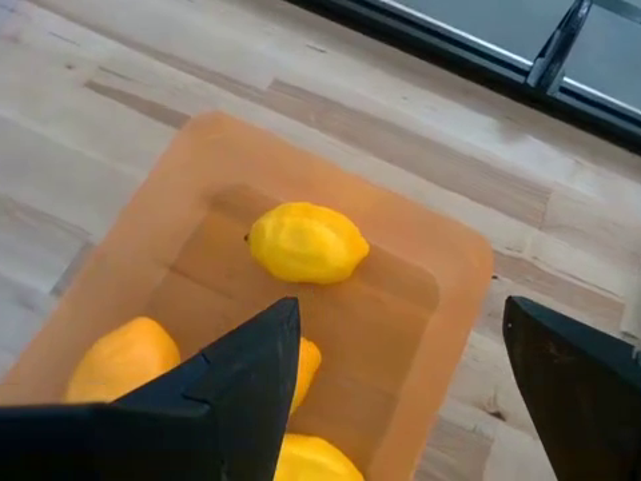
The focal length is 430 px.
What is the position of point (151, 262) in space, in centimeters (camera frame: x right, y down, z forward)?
(-10.7, 1.4, 29.3)

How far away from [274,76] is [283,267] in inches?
6.37

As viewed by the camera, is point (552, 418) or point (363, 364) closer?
point (552, 418)

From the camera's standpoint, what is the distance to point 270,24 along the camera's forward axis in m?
0.350

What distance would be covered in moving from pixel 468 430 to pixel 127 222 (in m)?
0.257

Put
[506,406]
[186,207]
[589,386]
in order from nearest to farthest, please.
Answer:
1. [589,386]
2. [506,406]
3. [186,207]

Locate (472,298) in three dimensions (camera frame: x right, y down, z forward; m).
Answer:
(0.103, 0.039, 0.284)

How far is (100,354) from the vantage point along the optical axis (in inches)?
8.82

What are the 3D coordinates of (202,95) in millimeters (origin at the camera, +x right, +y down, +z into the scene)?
(-85, -107, 330)

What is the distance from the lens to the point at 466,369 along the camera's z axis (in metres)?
0.271

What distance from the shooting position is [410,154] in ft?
1.038

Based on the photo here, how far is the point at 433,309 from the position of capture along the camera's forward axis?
0.282 meters

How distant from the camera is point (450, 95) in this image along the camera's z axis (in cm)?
33.2

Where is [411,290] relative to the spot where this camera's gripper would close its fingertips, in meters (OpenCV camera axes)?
(0.038, 0.015, 0.179)

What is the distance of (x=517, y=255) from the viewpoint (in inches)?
11.54

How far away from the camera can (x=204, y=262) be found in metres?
0.292

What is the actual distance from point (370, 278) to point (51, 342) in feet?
0.648

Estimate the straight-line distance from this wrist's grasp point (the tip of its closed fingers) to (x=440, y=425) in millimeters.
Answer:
188

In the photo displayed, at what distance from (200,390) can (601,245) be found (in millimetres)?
322

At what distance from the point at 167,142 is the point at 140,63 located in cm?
7.1

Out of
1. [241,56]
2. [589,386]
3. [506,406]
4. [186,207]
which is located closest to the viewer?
[589,386]

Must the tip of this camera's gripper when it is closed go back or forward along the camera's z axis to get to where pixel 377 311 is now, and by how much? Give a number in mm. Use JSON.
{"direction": "forward", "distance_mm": 175}

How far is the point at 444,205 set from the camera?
0.305m

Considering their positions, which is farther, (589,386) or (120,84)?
(120,84)

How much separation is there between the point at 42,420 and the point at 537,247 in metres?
0.313

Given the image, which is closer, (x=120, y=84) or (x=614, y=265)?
(x=614, y=265)

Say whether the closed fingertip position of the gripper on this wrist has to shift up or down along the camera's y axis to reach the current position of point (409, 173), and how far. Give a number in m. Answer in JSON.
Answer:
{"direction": "up", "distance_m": 0.068}
